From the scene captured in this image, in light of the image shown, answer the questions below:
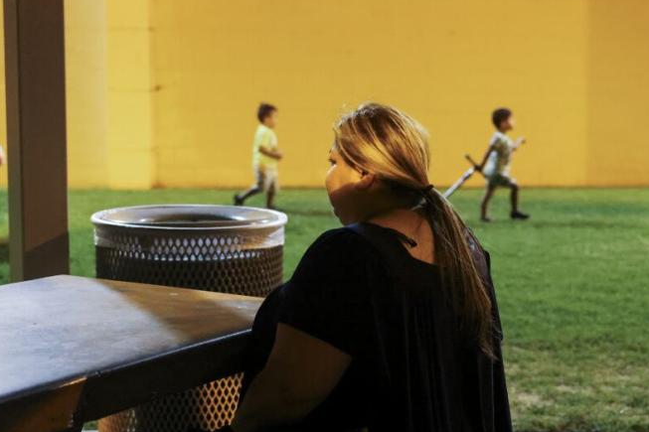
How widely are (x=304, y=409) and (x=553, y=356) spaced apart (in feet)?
13.5

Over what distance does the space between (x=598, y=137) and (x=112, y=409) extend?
13.5 metres

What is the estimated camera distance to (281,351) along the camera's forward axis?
8.40ft

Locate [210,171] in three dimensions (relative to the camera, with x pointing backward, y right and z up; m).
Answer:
(-15.30, -1.42, 0.55)

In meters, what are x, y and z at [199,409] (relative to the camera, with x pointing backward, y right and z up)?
(-4.14, -0.42, -0.66)

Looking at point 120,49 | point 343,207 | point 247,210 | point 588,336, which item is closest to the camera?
point 343,207

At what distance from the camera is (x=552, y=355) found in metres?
6.49

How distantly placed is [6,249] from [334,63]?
6.07m

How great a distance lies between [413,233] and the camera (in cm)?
266

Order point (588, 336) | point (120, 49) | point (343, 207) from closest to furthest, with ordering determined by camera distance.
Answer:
point (343, 207) → point (588, 336) → point (120, 49)

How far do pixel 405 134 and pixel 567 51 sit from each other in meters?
13.0

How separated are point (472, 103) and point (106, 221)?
11.3 metres

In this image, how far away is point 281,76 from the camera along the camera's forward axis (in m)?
15.2

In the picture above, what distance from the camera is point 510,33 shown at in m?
15.2

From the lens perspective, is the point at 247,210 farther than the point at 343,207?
Yes

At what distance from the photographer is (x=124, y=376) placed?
2537mm

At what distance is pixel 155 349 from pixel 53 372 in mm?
305

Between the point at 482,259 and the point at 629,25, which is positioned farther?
the point at 629,25

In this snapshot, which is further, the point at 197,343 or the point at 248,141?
the point at 248,141

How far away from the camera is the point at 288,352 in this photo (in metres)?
2.55

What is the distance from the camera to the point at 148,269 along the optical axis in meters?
4.27

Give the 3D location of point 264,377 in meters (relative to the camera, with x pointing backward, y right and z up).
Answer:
(-2.58, -0.13, -0.34)

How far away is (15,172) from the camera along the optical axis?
412cm
